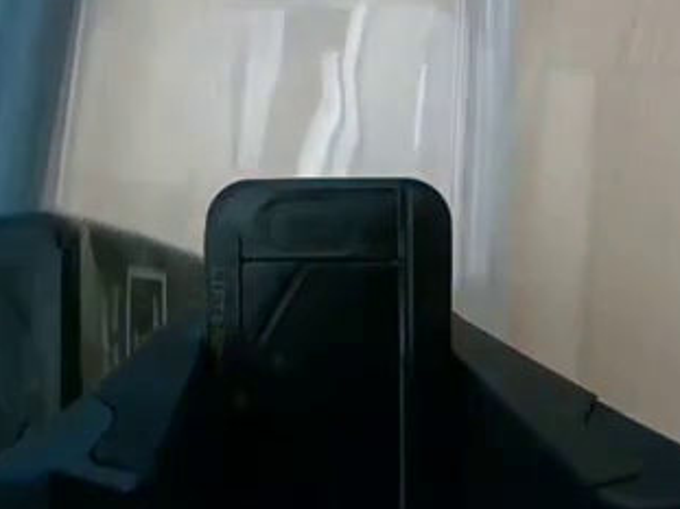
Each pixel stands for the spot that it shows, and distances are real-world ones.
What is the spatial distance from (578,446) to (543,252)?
0.131m

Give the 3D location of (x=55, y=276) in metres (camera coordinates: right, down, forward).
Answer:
(-0.050, 0.004, 0.119)

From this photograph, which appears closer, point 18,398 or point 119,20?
point 18,398

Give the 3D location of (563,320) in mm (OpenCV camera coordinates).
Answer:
(56, 16, 193)

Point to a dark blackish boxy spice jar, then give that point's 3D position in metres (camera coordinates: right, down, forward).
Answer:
[322, 363], at (-0.003, 0.013, 0.086)

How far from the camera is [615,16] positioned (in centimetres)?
20.0

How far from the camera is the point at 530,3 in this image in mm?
203

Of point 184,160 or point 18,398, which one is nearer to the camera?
point 18,398

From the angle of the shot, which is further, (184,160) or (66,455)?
(184,160)

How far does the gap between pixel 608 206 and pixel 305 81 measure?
0.088m

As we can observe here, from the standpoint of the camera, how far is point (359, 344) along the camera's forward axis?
0.284ft

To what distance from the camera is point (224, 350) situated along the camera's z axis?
3.40 inches

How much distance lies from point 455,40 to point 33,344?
142 mm

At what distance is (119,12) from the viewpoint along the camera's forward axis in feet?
0.705

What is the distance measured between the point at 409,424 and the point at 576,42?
149 mm

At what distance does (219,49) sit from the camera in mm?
210

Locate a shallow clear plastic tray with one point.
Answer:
(267, 60)

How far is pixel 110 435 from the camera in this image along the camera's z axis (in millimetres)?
64

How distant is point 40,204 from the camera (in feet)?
0.685
